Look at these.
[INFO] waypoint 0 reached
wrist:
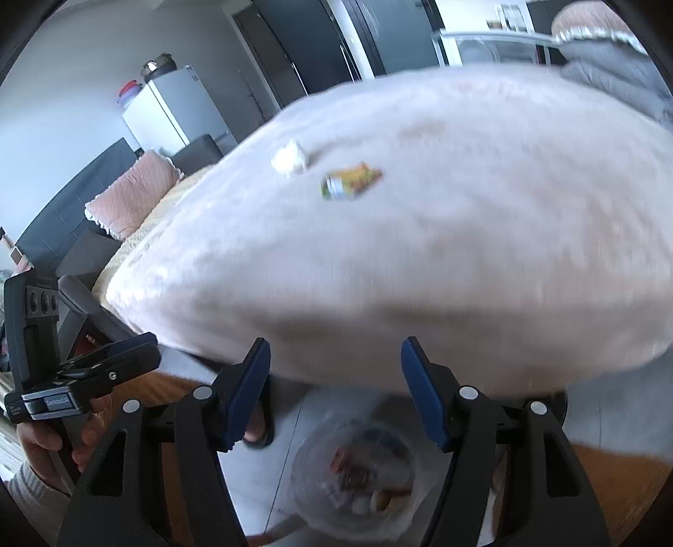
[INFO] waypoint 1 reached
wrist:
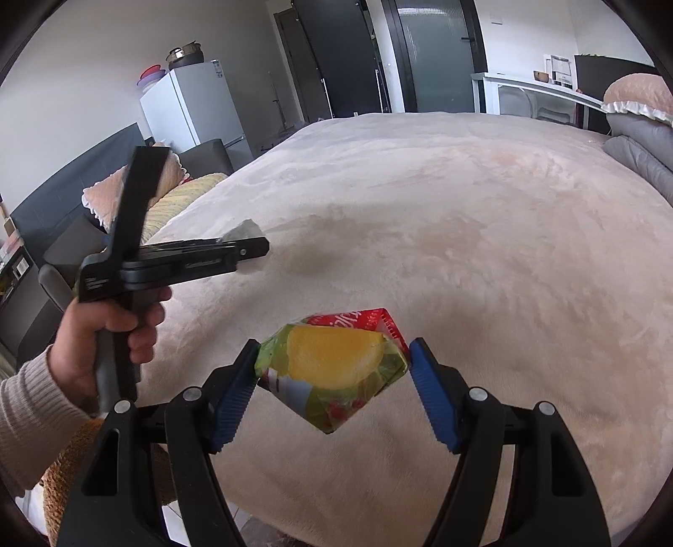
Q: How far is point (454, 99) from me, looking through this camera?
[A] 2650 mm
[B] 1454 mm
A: B
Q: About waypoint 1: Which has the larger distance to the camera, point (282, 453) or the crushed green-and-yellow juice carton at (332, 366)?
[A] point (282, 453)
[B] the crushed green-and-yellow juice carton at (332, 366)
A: A
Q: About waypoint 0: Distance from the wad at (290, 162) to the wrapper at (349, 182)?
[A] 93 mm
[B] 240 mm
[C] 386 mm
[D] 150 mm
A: D
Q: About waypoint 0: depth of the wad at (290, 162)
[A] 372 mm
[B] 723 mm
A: A
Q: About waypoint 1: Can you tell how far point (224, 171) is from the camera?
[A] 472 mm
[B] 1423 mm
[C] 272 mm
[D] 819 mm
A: B
